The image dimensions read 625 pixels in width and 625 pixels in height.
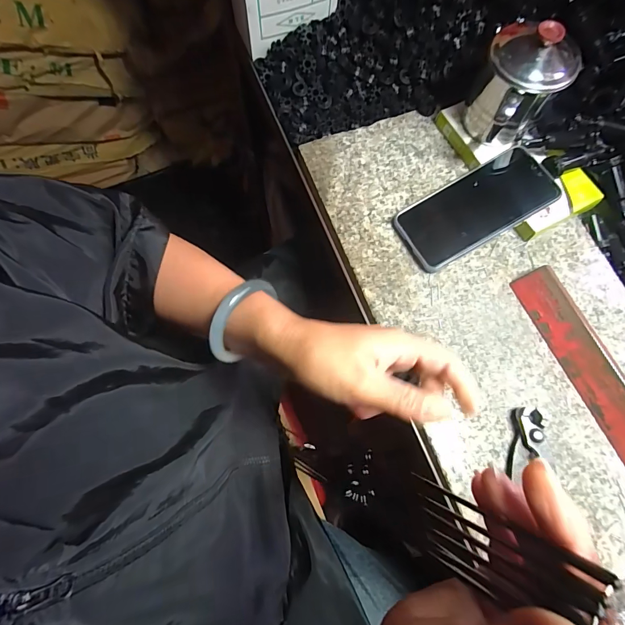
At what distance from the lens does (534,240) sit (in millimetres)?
396

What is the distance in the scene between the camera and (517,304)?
37.6cm

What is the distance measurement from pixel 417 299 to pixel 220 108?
1007mm

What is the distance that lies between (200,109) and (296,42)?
2.541 ft

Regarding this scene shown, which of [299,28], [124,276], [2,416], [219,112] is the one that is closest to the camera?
[2,416]

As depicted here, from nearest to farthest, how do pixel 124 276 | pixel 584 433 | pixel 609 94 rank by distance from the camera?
1. pixel 124 276
2. pixel 584 433
3. pixel 609 94

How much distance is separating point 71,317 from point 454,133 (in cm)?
41.6

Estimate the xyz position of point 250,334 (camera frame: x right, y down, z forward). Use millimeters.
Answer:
(-44, 16, 263)

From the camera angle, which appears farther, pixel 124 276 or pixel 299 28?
pixel 299 28

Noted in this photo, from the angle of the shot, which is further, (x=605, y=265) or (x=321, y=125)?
(x=321, y=125)

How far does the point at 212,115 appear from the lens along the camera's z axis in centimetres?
111.2

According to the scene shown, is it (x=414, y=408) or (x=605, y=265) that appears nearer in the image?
(x=414, y=408)

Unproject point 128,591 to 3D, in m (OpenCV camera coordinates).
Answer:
(-0.101, 0.152, 0.201)

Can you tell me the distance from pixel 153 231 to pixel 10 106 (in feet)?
3.275

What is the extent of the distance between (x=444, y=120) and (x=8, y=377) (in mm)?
461

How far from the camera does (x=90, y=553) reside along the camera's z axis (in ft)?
0.597

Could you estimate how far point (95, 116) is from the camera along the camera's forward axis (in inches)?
40.99

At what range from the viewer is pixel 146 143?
47.56 inches

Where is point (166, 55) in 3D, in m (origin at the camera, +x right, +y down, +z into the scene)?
(-0.352, -0.618, 0.885)

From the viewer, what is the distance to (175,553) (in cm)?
24.1

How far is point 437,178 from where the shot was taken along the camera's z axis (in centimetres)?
41.9

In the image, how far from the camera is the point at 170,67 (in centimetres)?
90.6

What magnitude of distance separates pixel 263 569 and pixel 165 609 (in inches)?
7.27
